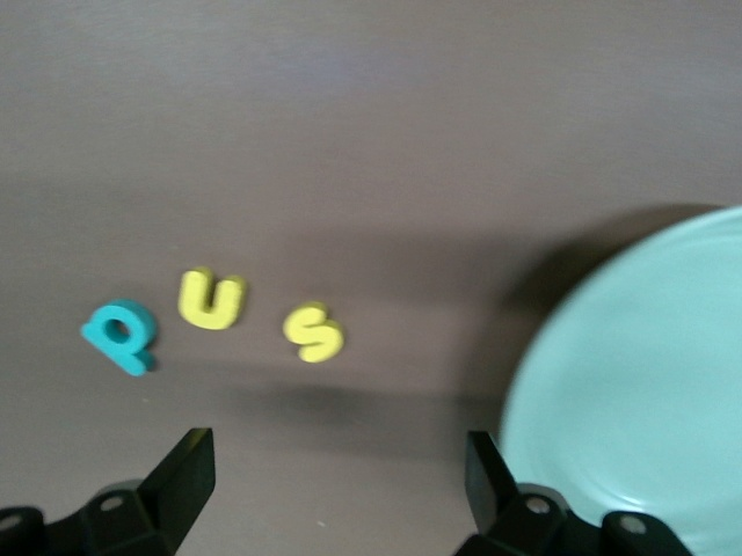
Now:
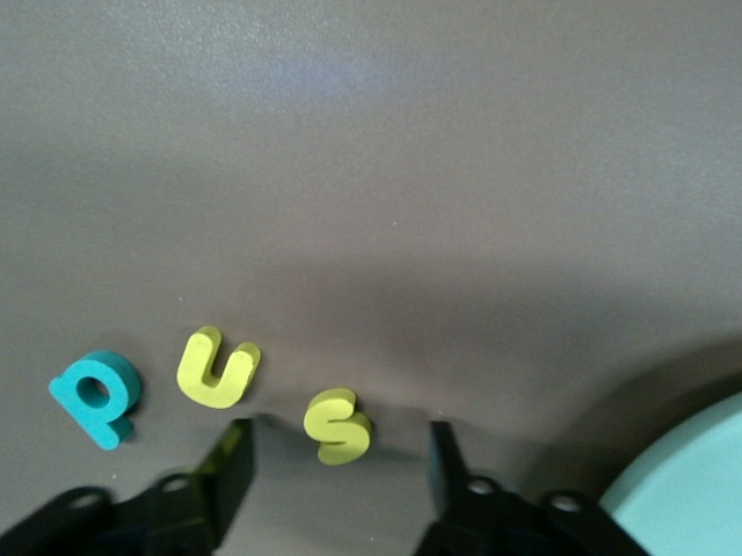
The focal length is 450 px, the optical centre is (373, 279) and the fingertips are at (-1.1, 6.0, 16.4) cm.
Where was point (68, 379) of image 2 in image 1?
[95, 323]
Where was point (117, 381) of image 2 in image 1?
[135, 319]
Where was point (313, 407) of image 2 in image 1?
[291, 316]
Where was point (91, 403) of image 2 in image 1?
[116, 340]
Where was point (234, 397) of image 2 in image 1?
[231, 319]
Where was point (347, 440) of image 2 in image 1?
[323, 341]
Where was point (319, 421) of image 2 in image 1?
[297, 327]
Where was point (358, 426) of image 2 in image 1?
[332, 329]
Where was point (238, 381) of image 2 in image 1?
[232, 306]
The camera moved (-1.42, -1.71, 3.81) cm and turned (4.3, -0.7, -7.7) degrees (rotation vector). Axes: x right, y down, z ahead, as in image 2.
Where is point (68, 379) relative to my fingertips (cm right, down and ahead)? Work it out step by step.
Same point in image 1: (95, 323)
Lens distortion: small
Corrected for the turn = (95, 323) rotated by (-4.3, 0.7, 7.7) degrees = (95, 319)
Disparity in y = 319 − 379 = -60 px
Pixels from centre = 319 − 279 = 40 px
Depth = (focal length × move down − pixels from centre × move ahead) / disparity = (450 × (-1.71) − 40 × 3.81) / (-60) = (-769.5 − 152.4) / (-60) = -921.9 / (-60) = 15.4 cm
Right of the camera ≈ -10.6 cm
Down from the camera ≈ 3.5 cm
From the fingertips = (right, down, depth) − fingertips = (-10.6, 3.5, 15.4) − (-1.1, 6.0, 16.4) = (-9.5, -2.5, -1.0) cm
Between the fingers? no
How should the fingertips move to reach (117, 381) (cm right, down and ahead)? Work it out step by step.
Same point in image 1: (135, 319)
Lens distortion: small
Corrected for the turn = (135, 319) rotated by (-4.3, 0.7, 7.7) degrees = (135, 321)
Disparity in y = 321 − 381 = -60 px
Pixels from centre = 321 − 279 = 42 px
Depth = (focal length × move down − pixels from centre × move ahead) / disparity = (450 × (-1.71) − 42 × 3.81) / (-60) = (-769.5 − 160.02) / (-60) = -929.52 / (-60) = 15.5 cm
Right of the camera = (x − centre x) × depth / focal length = (117 − 373) × 15.5 / 450 = -8.8 cm
Down from the camera = (y − centre y) × depth / focal length = (381 − 279) × 15.5 / 450 = 3.5 cm
From the fingertips = (right, down, depth) − fingertips = (-8.8, 3.5, 15.5) − (-1.1, 6.0, 16.4) = (-7.7, -2.5, -0.9) cm
Between the fingers? no
